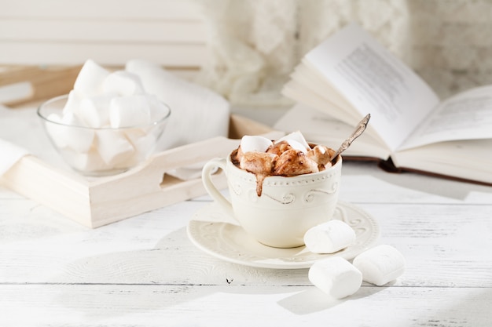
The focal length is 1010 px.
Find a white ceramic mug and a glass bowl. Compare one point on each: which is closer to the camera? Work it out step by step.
White ceramic mug: at (276, 201), depth ~ 81.8 cm
Glass bowl: at (100, 140), depth ~ 97.4 cm
Compare the depths: 81.8 < 97.4
Closer: white ceramic mug
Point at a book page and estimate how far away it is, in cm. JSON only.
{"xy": [373, 82], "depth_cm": 109.4}
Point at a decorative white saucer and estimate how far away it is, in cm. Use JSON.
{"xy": [266, 256], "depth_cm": 82.8}
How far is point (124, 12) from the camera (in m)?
1.468
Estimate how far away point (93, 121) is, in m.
0.971
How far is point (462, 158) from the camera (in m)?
1.019
